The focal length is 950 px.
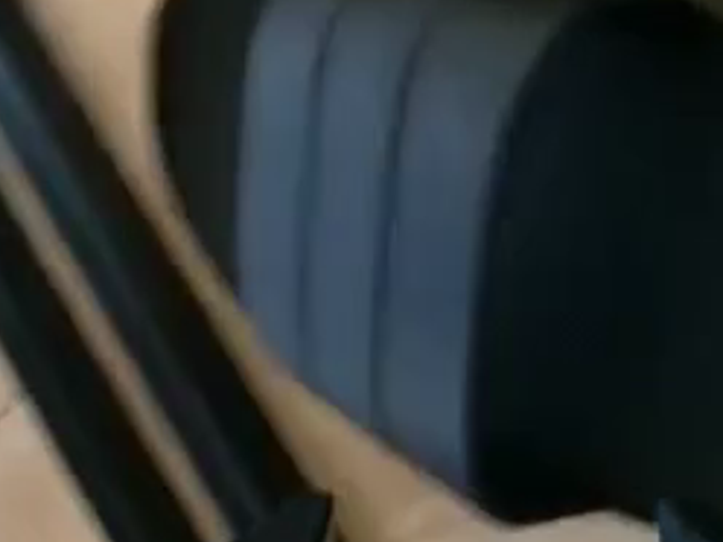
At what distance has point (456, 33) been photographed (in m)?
0.17

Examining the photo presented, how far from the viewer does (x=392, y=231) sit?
184 mm

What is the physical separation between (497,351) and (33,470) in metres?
0.21

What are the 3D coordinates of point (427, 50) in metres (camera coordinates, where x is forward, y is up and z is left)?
(0.174, 0.039, -0.012)

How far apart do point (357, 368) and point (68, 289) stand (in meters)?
0.14

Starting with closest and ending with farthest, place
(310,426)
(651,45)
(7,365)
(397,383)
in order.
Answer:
(651,45)
(397,383)
(310,426)
(7,365)

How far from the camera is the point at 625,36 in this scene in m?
0.16

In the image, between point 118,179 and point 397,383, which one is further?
point 118,179

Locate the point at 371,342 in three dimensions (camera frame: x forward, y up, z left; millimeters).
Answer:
(193, -15, -2)

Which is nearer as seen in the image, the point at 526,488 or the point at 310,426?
the point at 526,488

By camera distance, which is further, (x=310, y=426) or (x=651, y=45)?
(x=310, y=426)

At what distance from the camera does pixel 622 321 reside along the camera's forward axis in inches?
6.72

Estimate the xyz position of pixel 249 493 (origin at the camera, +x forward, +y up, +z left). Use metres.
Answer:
(0.260, -0.062, 0.031)

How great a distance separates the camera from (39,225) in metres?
0.30

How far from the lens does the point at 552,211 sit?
0.17m

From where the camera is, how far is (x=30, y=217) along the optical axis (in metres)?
0.31

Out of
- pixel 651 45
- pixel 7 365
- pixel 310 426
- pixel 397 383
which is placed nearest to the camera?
pixel 651 45

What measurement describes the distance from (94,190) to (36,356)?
2.40 inches

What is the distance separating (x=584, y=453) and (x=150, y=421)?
15.3 cm

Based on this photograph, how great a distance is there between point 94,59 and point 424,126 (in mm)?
151

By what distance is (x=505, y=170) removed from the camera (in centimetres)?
16.4

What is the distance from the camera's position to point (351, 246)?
192mm

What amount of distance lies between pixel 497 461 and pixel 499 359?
0.070 feet
